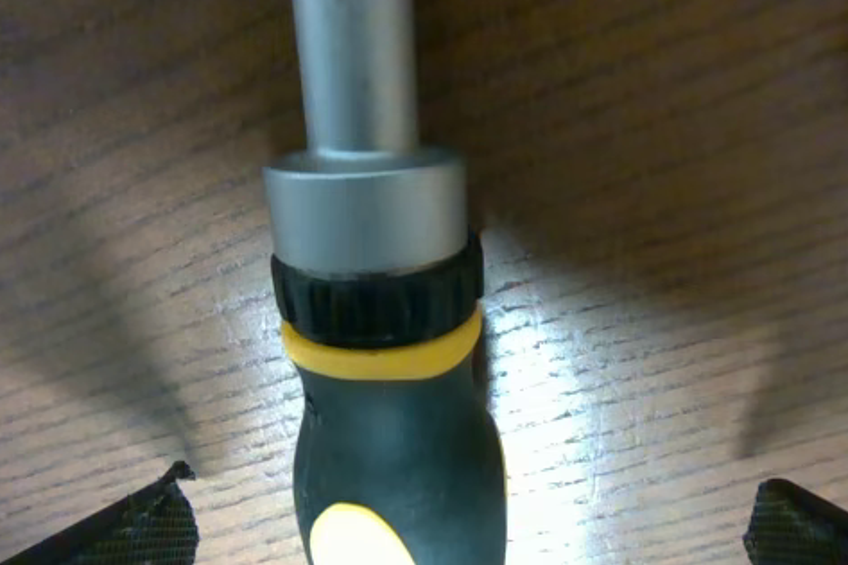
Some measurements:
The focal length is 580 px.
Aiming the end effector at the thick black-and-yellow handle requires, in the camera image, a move up.
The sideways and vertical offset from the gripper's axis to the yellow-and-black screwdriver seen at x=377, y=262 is 0.8 centimeters left and 5.2 centimeters up.
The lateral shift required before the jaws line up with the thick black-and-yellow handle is 0.7 centimeters left.
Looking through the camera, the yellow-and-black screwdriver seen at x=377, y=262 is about 5.7 centimeters away.
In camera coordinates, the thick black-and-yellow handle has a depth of 6.6 centimeters.
